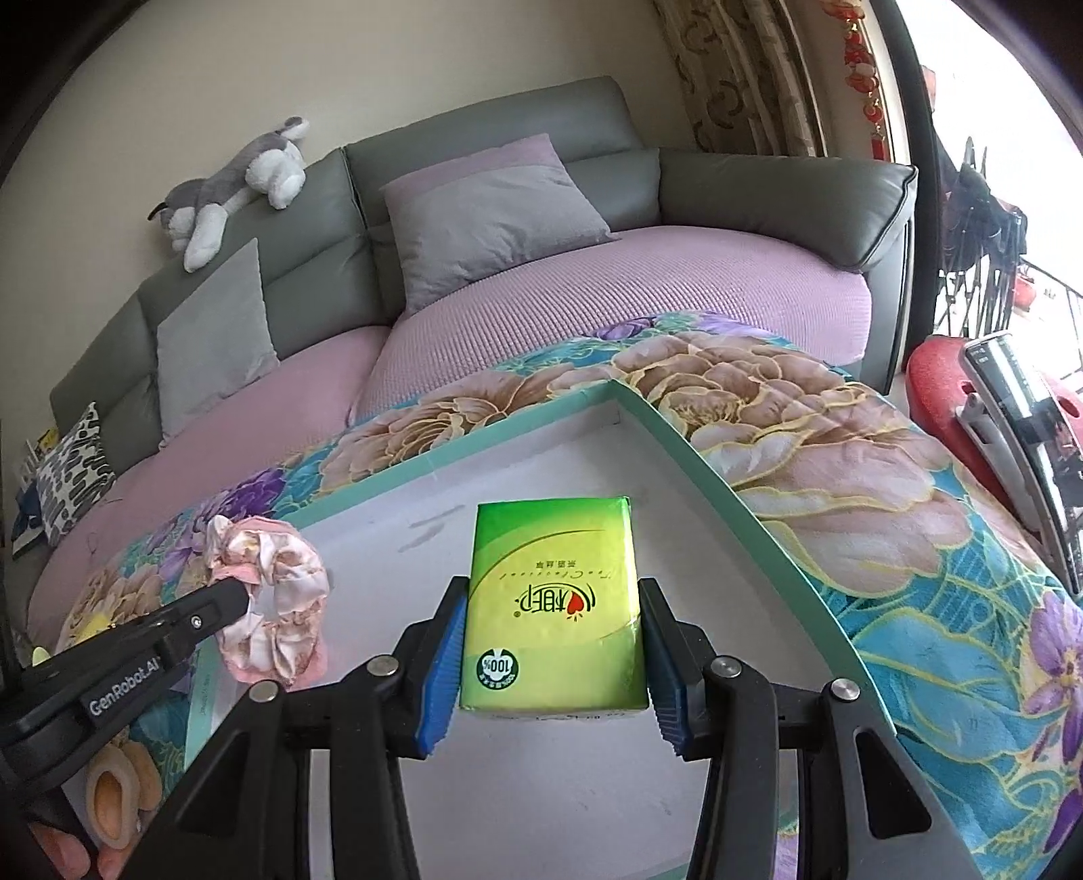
**I'm about to grab the green tissue pack located at [554, 643]. How wide is it?**
0.045 meters

**Give the depth of the green tissue pack located at [554, 643] relative to the camera.**
0.097 meters

